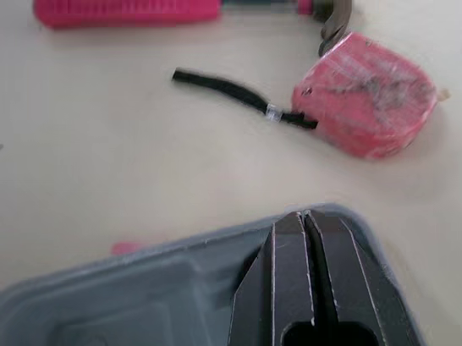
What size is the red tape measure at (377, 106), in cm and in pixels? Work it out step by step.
Physical size ≈ 5.5 cm
Edge pixels: (321, 58), (414, 138)
Size in the image = √((414 − 321)² + (138 − 58)²) = 123 px
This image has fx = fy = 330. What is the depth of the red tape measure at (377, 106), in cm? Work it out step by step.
Distance = focal length × physical size / size in the image = 330 × 5.5 / 123 = 14.8 cm
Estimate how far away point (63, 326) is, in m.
0.100
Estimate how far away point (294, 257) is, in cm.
6.9
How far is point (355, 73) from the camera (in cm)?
14.8
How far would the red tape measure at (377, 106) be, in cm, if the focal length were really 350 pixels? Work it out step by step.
Distance = focal length × physical size / size in the image = 350 × 5.5 / 123 = 15.7 cm
